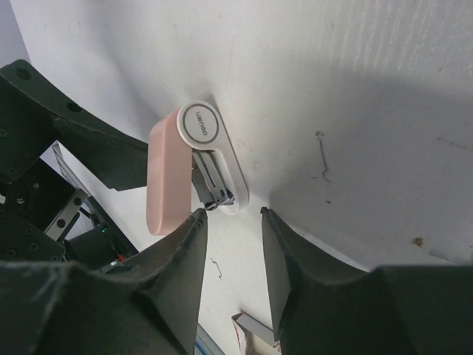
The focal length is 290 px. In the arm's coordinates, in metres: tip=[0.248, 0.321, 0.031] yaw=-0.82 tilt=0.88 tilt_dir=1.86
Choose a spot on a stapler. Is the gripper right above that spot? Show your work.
Stapler: at (191, 151)
Spot straight below the gripper: (256, 201)
Gap right in the picture ~ -0.022 m
Gap up in the picture ~ 0.030 m
Picture right, in the arm's axes = (cos(yaw), sin(yaw)) = (cos(-0.82), sin(-0.82)) = (0.682, -0.731)
Picture up, in the arm's axes = (-sin(yaw), cos(yaw)) = (0.731, 0.682)
Move = gap right * picture right + gap up * picture up = -0.022 * (0.682, -0.731) + 0.030 * (0.731, 0.682) = (0.007, 0.037) m
Goal = tip + move = (0.248, 0.321) + (0.007, 0.037) = (0.255, 0.358) m
Length of the move = sqrt(0.007**2 + 0.037**2) = 0.038 m
Lined up (within 0.02 m)? 0.038 >= 0.02, so no
